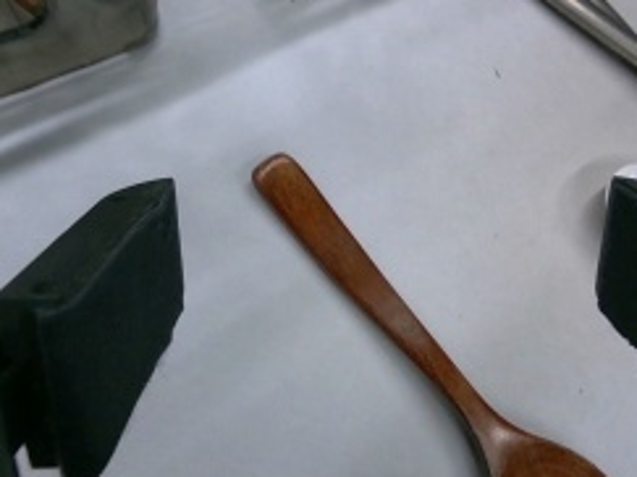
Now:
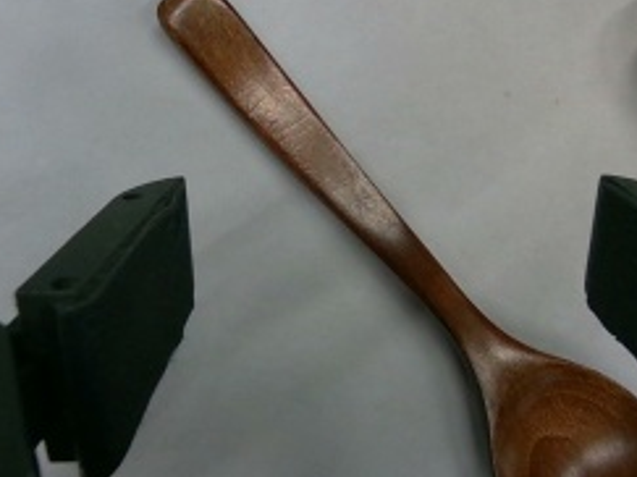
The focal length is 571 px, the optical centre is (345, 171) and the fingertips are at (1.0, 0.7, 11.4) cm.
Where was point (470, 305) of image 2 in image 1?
[476, 395]
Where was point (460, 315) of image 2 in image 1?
[469, 403]
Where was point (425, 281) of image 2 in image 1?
[443, 376]
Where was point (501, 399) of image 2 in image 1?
[503, 470]
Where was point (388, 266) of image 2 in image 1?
[414, 362]
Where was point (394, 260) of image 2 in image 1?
[420, 359]
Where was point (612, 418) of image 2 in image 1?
out of view
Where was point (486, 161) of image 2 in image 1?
[481, 286]
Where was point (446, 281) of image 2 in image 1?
[459, 376]
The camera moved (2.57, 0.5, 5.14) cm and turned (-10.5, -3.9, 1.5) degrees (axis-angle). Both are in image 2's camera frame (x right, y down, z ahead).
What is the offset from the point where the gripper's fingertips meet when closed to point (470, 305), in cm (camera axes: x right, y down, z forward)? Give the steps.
Match in image 1: (476, 395)
Lens distortion: small
Corrected for the turn = (476, 395) rotated by (10.5, 3.9, -1.5) degrees = (514, 280)
Shift in x = 514 - 470 = 44 px
Pixels from centre = 514 - 345 = 169 px
Depth = (focal length * move right - pixels from centre * move ahead) / shift = (571 * 2.57 - 169 * 5.14) / 44 = (1467.47 - 868.66) / 44 = 598.81 / 44 = 13.6 cm
Right of the camera = (x - centre x) * depth / focal length = (470 - 345) * 13.6 / 571 = 3.0 cm
Down from the camera = (y - centre y) * depth / focal length = (305 - 171) * 13.6 / 571 = 3.2 cm
Offset = (right, down, depth) - fingertips = (3.0, 3.2, 13.6) - (1.0, 0.7, 11.4) = (2.0, 2.5, 2.2) cm
Would the fingertips close on that exact spot? no
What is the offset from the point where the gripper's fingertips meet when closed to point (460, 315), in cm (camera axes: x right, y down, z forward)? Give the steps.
Match in image 1: (469, 403)
Lens distortion: small
Corrected for the turn = (469, 403) rotated by (10.5, 3.9, -1.5) degrees = (507, 288)
Shift in x = 507 - 460 = 47 px
Pixels from centre = 507 - 345 = 162 px
Depth = (focal length * move right - pixels from centre * move ahead) / shift = (571 * 2.57 - 162 * 5.14) / 47 = (1467.47 - 832.68) / 47 = 634.79 / 47 = 13.5 cm
Right of the camera = (x - centre x) * depth / focal length = (460 - 345) * 13.5 / 571 = 2.7 cm
Down from the camera = (y - centre y) * depth / focal length = (315 - 171) * 13.5 / 571 = 3.4 cm
Offset = (right, down, depth) - fingertips = (2.7, 3.4, 13.5) - (1.0, 0.7, 11.4) = (1.7, 2.7, 2.1) cm
Would the fingertips close on that exact spot? no
